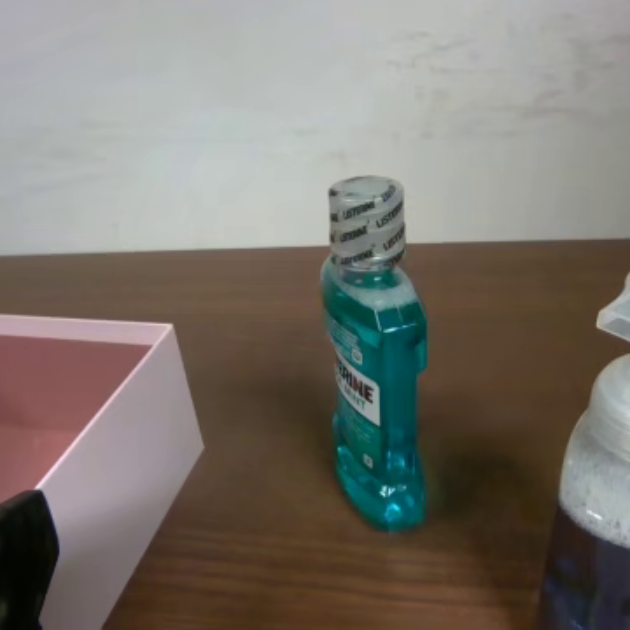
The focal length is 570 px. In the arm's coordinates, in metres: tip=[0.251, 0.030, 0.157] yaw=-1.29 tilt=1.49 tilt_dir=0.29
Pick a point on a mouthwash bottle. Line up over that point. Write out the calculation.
Mouthwash bottle: pixel (371, 303)
Where the gripper would land: below the picture
Error right in the picture: about 0.015 m
Error up in the picture: about 0.145 m
Picture right, in the arm's axes = (cos(yaw), sin(yaw)) = (cos(-1.29), sin(-1.29)) = (0.277, -0.961)
Picture up, in the arm's axes = (-sin(yaw), cos(yaw)) = (0.961, 0.277)
Move = error right * picture right + error up * picture up = 0.015 * (0.277, -0.961) + 0.145 * (0.961, 0.277) = (0.143, 0.026) m
New position = tip + move = (0.251, 0.030) + (0.143, 0.026) = (0.394, 0.056) m
Distance to move = sqrt(0.143^2 + 0.026^2) = 0.145 m
Lined up before moving (within 0.02 m)? 0.145 >= 0.02, so no
